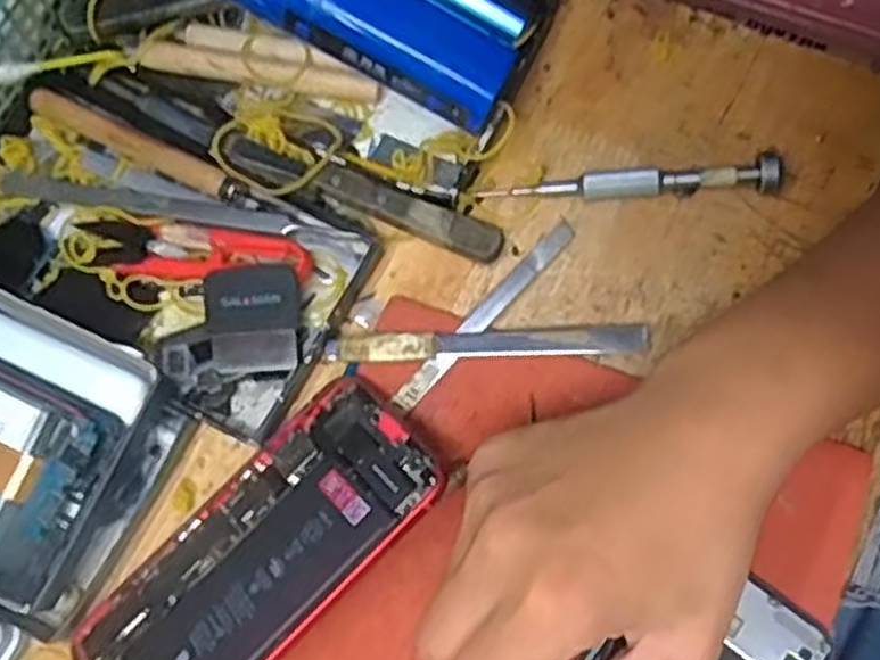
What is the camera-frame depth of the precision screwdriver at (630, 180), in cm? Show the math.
Opposite edges: (474, 194), (784, 180)
Physical size parallel to the image plane ≈ 12.9 cm
Size in pixels = √((784 - 474)² + (194 - 180)²) = 310 px
Focal length ≈ 880 px
Depth = focal length · physical size / size in pixels = 880 · 12.9 / 310 = 36.6 cm
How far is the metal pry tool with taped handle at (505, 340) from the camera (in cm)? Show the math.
Opposite edges: (325, 350), (650, 338)
Physical size parallel to the image plane ≈ 13.1 cm
Size in pixels = √((650 - 325)² + (350 - 338)²) = 325 px
Depth = focal length · physical size / size in pixels = 880 · 13.1 / 325 = 35.5 cm
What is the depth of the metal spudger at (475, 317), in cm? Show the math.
Opposite edges: (570, 224), (399, 406)
Physical size parallel to the image plane ≈ 10.3 cm
Size in pixels = √((570 - 399)² + (406 - 224)²) = 250 px
Depth = focal length · physical size / size in pixels = 880 · 10.3 / 250 = 36.3 cm
